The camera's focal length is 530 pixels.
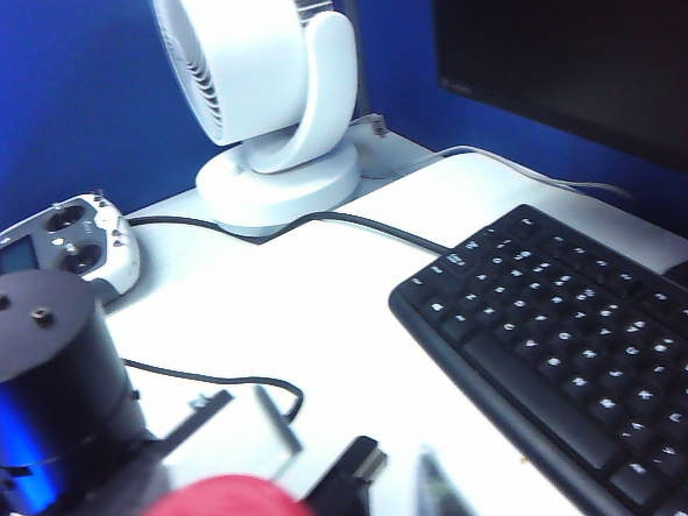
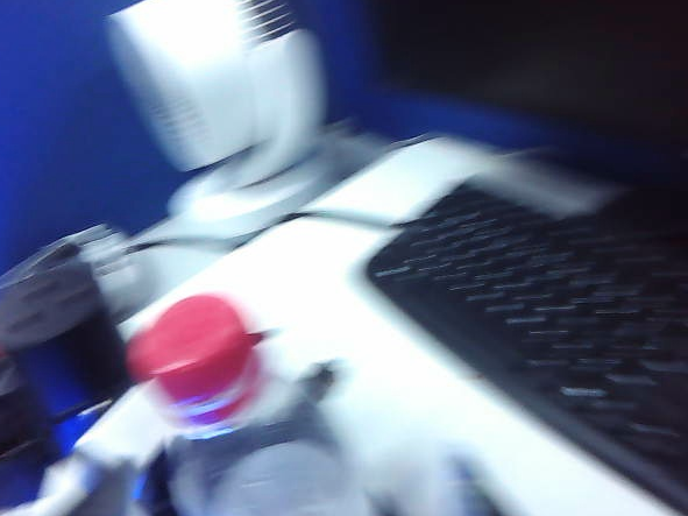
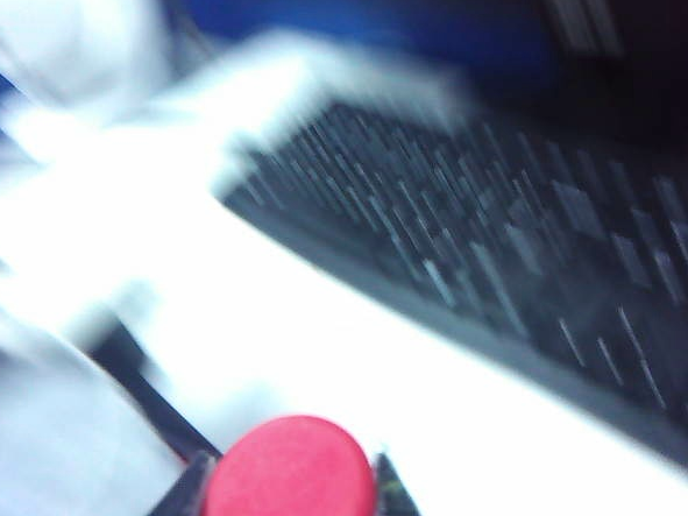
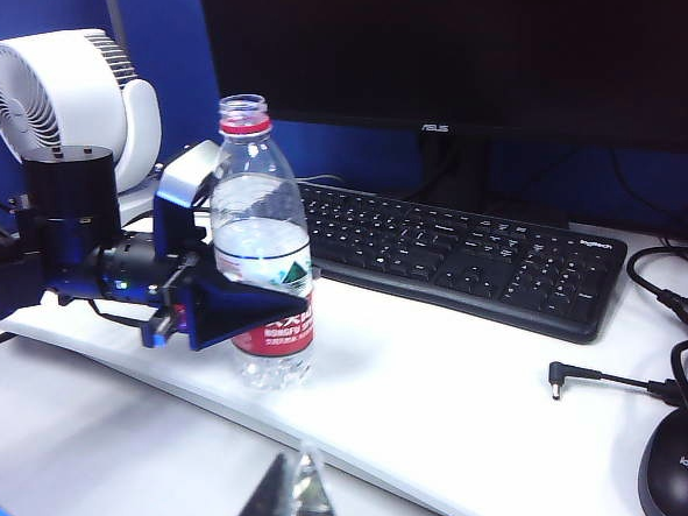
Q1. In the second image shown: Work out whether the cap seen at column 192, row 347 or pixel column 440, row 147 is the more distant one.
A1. pixel column 440, row 147

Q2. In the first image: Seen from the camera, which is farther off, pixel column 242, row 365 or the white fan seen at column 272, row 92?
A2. the white fan seen at column 272, row 92

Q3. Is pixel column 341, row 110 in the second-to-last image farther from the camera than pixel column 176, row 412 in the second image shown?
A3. yes

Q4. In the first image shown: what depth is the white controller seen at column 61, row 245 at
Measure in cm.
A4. 57.7 cm

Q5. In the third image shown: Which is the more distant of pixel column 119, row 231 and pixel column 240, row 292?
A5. pixel column 119, row 231

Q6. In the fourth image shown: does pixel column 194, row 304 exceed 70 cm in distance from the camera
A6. no

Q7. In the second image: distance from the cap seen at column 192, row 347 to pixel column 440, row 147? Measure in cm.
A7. 56.1 cm

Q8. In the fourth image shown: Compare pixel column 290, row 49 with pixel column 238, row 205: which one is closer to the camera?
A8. pixel column 238, row 205

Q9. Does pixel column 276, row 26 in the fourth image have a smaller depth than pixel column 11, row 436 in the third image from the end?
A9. no

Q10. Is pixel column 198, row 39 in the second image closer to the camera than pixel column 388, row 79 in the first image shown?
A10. yes

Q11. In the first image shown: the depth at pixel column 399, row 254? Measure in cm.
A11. 47.8 cm

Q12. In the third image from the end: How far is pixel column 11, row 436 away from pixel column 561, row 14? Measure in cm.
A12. 37.0 cm

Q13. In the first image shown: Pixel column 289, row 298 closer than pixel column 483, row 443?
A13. no

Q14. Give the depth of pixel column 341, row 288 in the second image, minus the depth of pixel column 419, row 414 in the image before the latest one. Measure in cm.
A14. 22.3 cm

